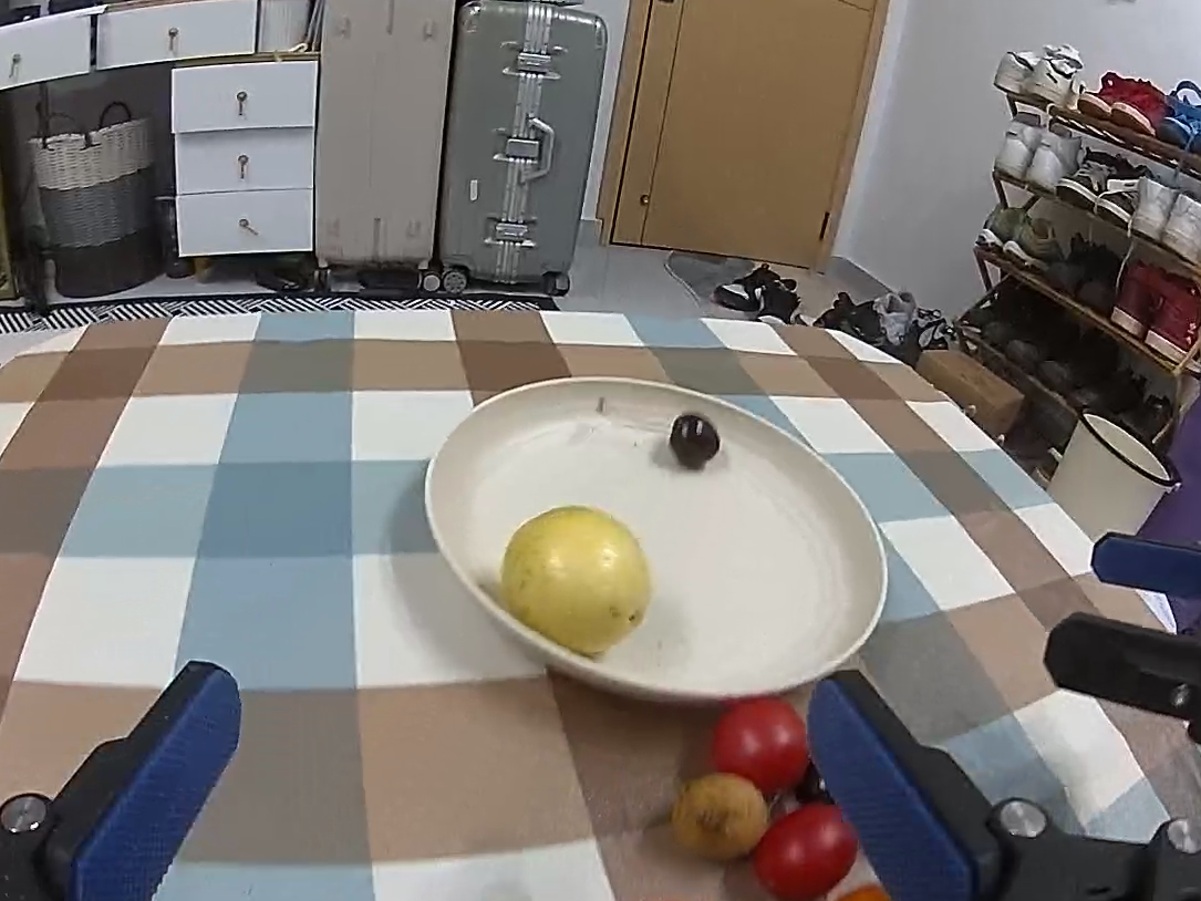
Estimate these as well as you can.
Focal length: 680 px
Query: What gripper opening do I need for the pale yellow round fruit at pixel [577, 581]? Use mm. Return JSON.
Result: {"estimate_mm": 52}
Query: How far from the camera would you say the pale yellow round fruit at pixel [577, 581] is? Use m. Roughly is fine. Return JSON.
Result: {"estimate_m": 0.22}
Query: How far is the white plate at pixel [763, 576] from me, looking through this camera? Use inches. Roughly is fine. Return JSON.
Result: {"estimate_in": 11}
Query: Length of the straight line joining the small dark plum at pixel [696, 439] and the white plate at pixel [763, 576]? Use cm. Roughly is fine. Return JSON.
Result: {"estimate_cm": 8}
